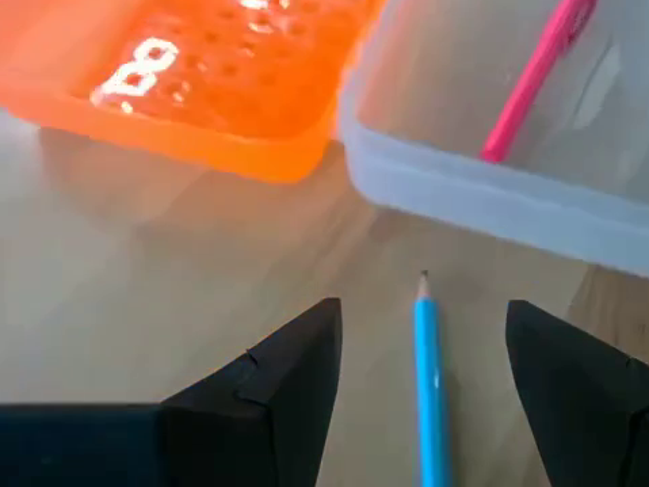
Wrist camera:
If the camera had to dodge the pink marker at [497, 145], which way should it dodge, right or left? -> left
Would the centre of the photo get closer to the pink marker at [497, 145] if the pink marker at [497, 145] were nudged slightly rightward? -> no
